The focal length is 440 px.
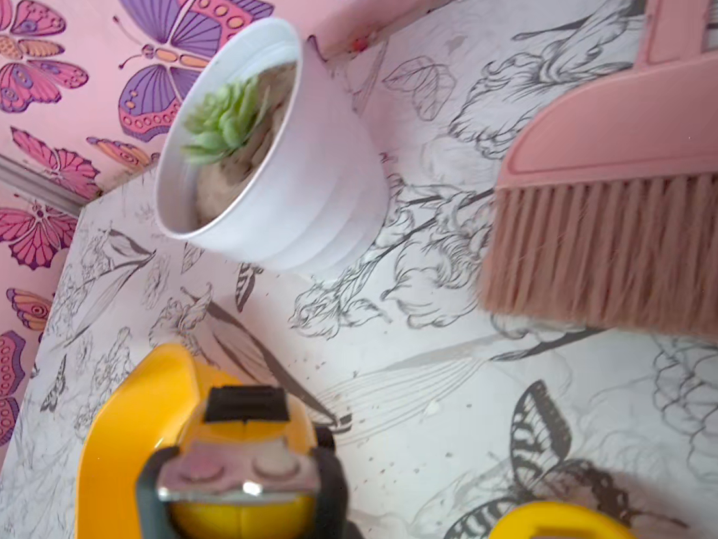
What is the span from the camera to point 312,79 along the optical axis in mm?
220

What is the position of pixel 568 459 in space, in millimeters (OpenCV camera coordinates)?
(84, 75, 206)

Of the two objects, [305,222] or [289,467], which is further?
[305,222]

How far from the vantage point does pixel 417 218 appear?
291 millimetres

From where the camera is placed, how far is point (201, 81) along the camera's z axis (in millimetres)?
281

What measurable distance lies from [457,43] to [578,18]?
2.75 inches

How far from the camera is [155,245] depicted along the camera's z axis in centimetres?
49.2

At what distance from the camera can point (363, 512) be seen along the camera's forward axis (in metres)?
0.24

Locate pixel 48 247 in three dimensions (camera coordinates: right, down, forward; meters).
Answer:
(-0.587, -0.043, 0.725)

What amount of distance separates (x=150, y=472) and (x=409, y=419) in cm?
20.4

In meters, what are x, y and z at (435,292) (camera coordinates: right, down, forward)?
(0.039, 0.013, 0.267)

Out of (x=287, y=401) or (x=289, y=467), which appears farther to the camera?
(x=287, y=401)

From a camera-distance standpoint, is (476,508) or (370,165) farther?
(370,165)

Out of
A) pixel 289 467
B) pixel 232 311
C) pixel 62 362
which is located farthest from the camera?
pixel 62 362

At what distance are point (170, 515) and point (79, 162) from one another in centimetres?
77.1

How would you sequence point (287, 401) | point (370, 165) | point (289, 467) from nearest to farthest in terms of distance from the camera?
point (289, 467), point (287, 401), point (370, 165)

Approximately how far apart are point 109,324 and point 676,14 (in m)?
0.55

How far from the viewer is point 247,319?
351 mm

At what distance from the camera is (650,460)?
7.63 inches

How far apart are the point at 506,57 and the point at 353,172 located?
11.8cm

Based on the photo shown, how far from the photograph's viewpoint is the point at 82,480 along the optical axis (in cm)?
30.0

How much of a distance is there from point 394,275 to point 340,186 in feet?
0.22

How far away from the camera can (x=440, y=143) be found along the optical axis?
30.2 centimetres
